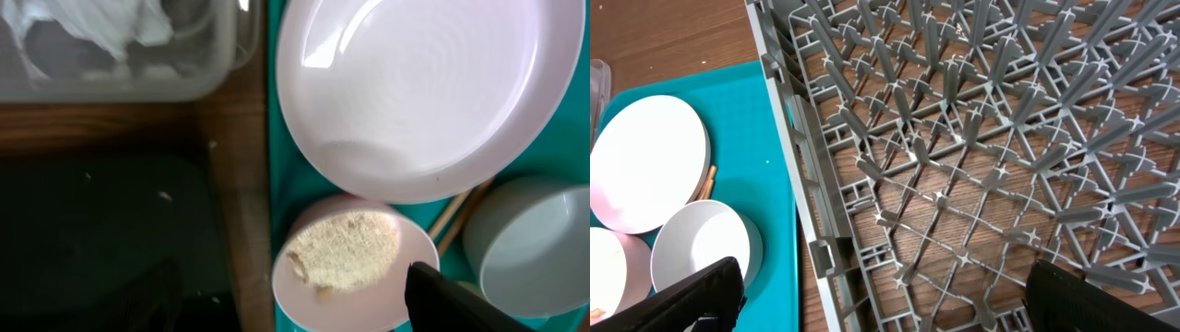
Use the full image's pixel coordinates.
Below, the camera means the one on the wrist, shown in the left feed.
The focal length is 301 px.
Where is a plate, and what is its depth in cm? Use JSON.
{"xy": [416, 91], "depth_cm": 20.5}
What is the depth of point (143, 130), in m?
0.213
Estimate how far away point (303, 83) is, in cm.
19.6
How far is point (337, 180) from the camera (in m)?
0.212
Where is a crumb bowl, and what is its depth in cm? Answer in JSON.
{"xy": [346, 254], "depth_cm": 24.9}
